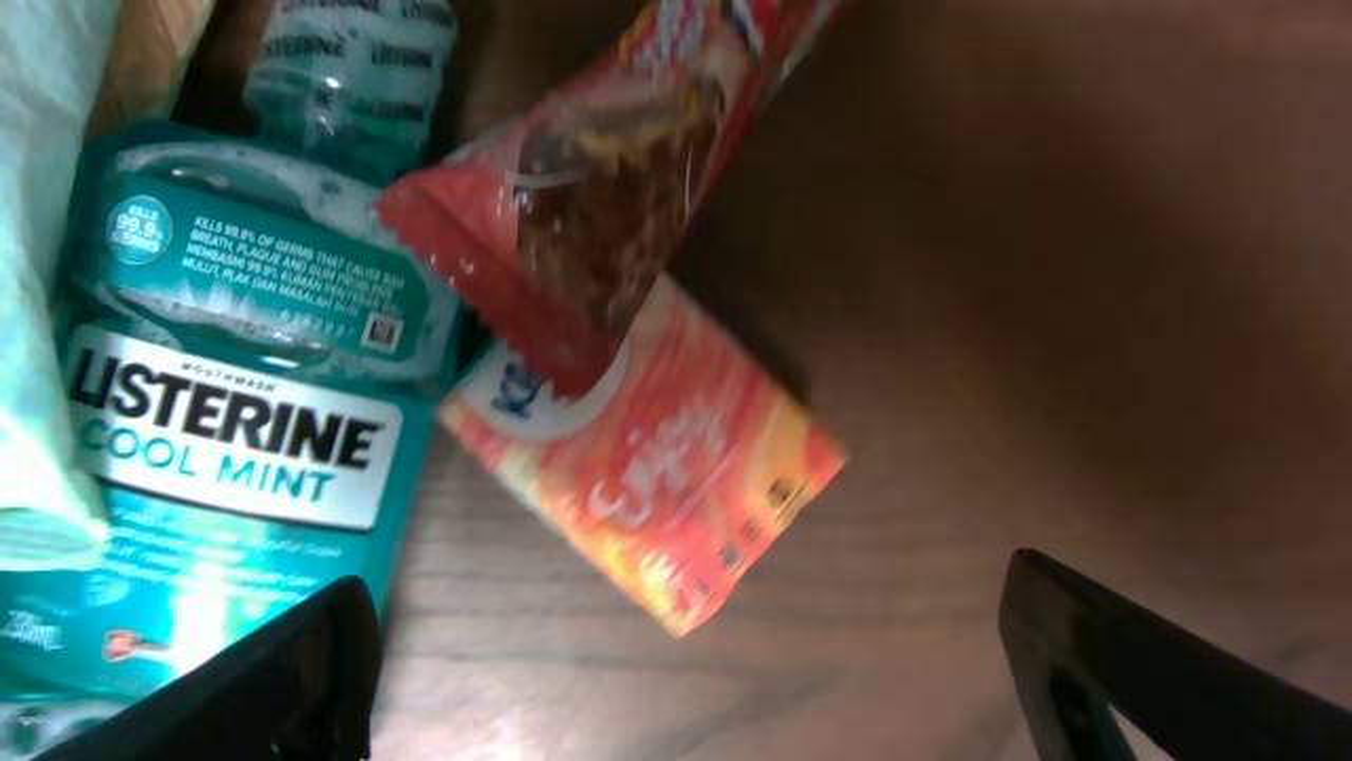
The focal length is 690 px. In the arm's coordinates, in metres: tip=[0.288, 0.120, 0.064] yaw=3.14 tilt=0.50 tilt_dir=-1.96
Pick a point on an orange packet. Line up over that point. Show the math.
Orange packet: at (658, 476)
Where the gripper would land: (623, 553)
Offset right in the image ≈ 0.007 m
Offset up in the image ≈ 0.016 m
Image right, in the arm's axes = (cos(yaw), sin(yaw)) = (cos(3.14), sin(3.14)) = (-1.000, 0.002)
Image up, in the arm's axes = (-sin(yaw), cos(yaw)) = (-0.002, -1.000)
Move = offset right × image right + offset up × image up = 0.007 × (-1.000, 0.002) + 0.016 × (-0.002, -1.000) = (-0.007, -0.016) m
Goal = tip + move = (0.288, 0.120) + (-0.007, -0.016) = (0.281, 0.104) m
Length of the move = √((-0.007)² + (-0.016)²) = 0.017 m
Lined up to begin with (within 0.02 m)? 0.017 < 0.02, so yes
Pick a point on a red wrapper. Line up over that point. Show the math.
Red wrapper: at (571, 212)
Where the gripper would land: (623, 553)
Offset right in the image ≈ -0.012 m
Offset up in the image ≈ 0.067 m
Image right, in the arm's axes = (cos(yaw), sin(yaw)) = (cos(3.14), sin(3.14)) = (-1.000, 0.002)
Image up, in the arm's axes = (-sin(yaw), cos(yaw)) = (-0.002, -1.000)
Move = offset right × image right + offset up × image up = -0.012 × (-1.000, 0.002) + 0.067 × (-0.002, -1.000) = (0.012, -0.067) m
Goal = tip + move = (0.288, 0.120) + (0.012, -0.067) = (0.300, 0.053) m
Length of the move = √(0.012² + (-0.067)²) = 0.068 m
Lined up to begin with (within 0.02 m)? 0.068 ≥ 0.02, so no
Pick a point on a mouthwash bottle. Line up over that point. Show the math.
Mouthwash bottle: at (233, 423)
Where the gripper would land: (623, 553)
Offset right in the image ≈ -0.070 m
Offset up in the image ≈ 0.028 m
Image right, in the arm's axes = (cos(yaw), sin(yaw)) = (cos(3.14), sin(3.14)) = (-1.000, 0.002)
Image up, in the arm's axes = (-sin(yaw), cos(yaw)) = (-0.002, -1.000)
Move = offset right × image right + offset up × image up = -0.070 × (-1.000, 0.002) + 0.028 × (-0.002, -1.000) = (0.070, -0.028) m
Goal = tip + move = (0.288, 0.120) + (0.070, -0.028) = (0.358, 0.092) m
Length of the move = √(0.070² + (-0.028)²) = 0.075 m
Lined up to begin with (within 0.02 m)? 0.075 ≥ 0.02, so no
